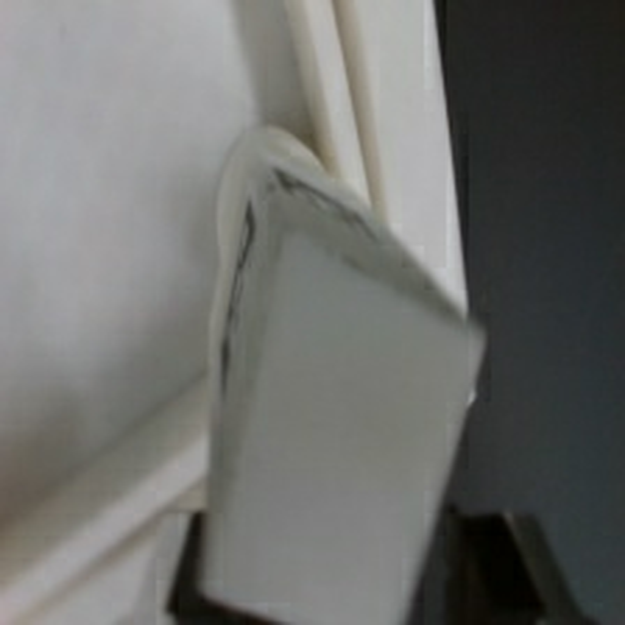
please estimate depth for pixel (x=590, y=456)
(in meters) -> Depth: 0.195 m.
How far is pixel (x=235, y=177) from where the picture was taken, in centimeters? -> Its depth is about 13.4 cm.
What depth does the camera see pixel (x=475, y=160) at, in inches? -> I'd say 6.2 in.
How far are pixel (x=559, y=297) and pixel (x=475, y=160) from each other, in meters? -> Roughly 0.052 m in a straight line.
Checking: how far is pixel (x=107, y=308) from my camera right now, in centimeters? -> The depth is 13.6 cm.
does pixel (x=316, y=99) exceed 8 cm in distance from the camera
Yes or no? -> Yes
